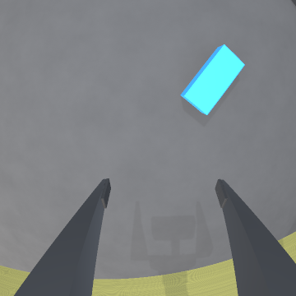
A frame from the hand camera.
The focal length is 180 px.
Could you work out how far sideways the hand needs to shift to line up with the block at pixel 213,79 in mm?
61 right
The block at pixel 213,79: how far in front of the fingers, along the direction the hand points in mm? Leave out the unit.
103
